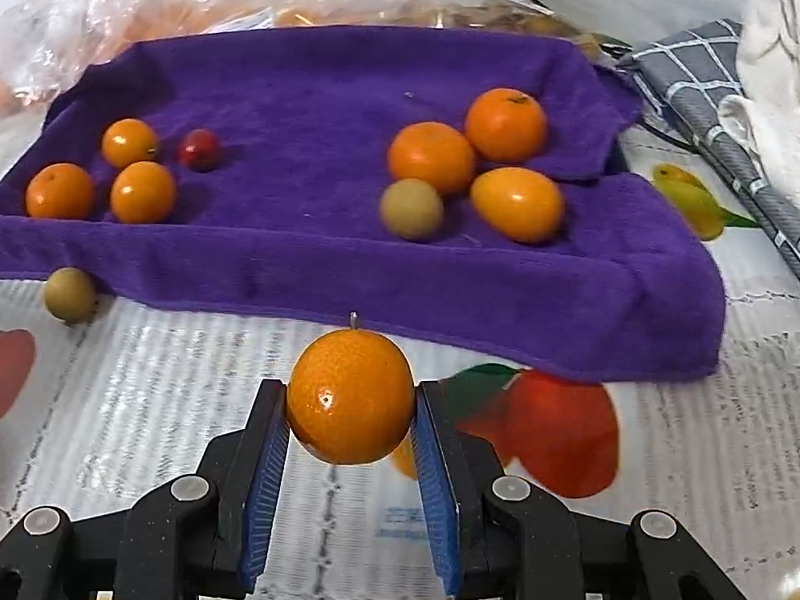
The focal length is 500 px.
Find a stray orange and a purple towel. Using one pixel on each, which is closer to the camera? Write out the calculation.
Stray orange: pixel (431, 152), depth ≈ 21.8 cm
Purple towel: pixel (298, 127), depth ≈ 28.6 cm
Depths: 21.8 < 28.6
Closer: stray orange
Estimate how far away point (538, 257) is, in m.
0.16
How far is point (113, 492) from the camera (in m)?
0.15
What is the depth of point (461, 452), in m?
0.09
